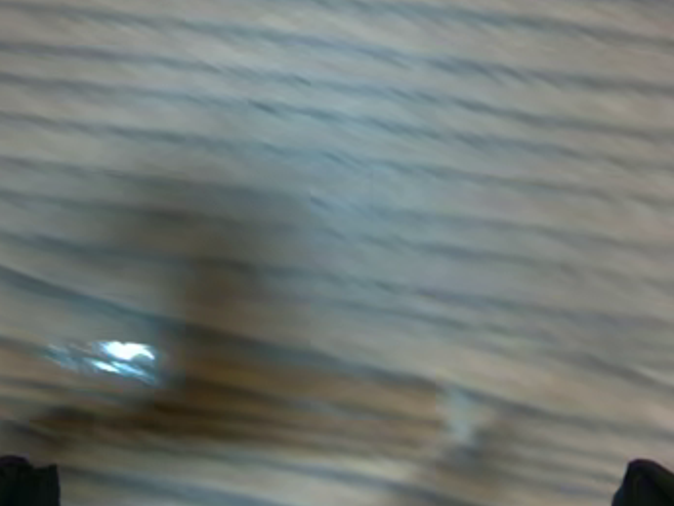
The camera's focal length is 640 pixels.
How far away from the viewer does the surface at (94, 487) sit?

11.7 centimeters.

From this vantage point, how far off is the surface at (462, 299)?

13.0 centimeters.

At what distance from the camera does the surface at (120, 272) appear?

11.8 centimeters.

